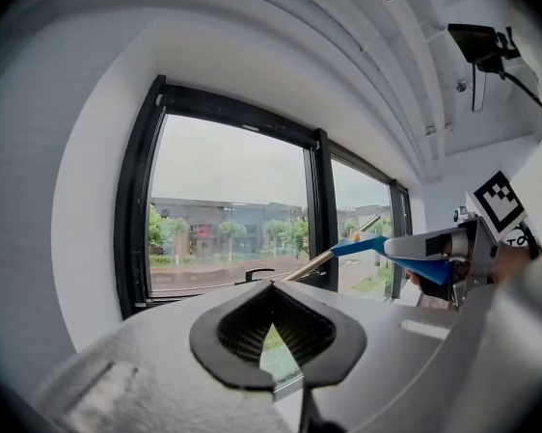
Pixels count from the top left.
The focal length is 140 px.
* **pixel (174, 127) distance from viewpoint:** 503 mm
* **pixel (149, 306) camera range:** 343 mm
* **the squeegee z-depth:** 204 mm
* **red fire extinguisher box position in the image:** not in the image
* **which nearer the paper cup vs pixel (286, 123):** paper cup not found
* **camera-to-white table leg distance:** not found
